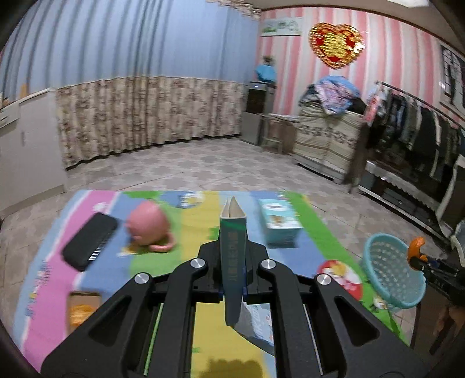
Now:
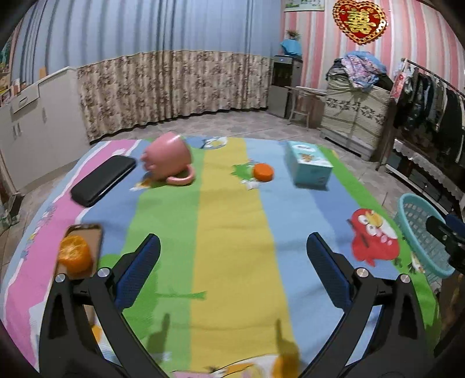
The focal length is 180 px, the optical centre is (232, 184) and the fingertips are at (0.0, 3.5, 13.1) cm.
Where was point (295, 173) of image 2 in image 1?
[266, 234]
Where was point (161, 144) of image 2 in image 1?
[143, 212]
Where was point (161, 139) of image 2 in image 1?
[142, 206]
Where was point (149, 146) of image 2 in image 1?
[132, 214]
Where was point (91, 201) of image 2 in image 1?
[83, 265]
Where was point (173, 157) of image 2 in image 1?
[154, 227]
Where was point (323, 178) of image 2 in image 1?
[293, 236]
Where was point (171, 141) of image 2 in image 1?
[151, 210]
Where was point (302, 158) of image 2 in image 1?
[273, 221]
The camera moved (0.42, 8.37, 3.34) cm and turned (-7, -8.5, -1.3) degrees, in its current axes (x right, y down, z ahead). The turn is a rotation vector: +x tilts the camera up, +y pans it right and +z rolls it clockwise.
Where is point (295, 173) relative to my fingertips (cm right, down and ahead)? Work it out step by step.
Same point in image 1: (266, 234)
Lens distortion: too large to triangulate
Depth ≈ 31.8 cm
Right of the camera ≈ 11.6 cm
Down from the camera ≈ -2.2 cm
From the fingertips = (right, down, depth) - fingertips = (11.6, -2.2, 31.8) - (0.0, 3.5, 13.1) = (11.6, -5.7, 18.7) cm
Between the fingers? no
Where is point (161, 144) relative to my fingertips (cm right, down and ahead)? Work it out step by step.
Same point in image 1: (143, 212)
Lens distortion: too large to triangulate
Depth ≈ 28.3 cm
Right of the camera ≈ -12.0 cm
Down from the camera ≈ -6.9 cm
From the fingertips = (right, down, depth) - fingertips = (-12.0, -6.9, 28.3) - (0.0, 3.5, 13.1) = (-12.0, -10.4, 15.2) cm
Between the fingers? no
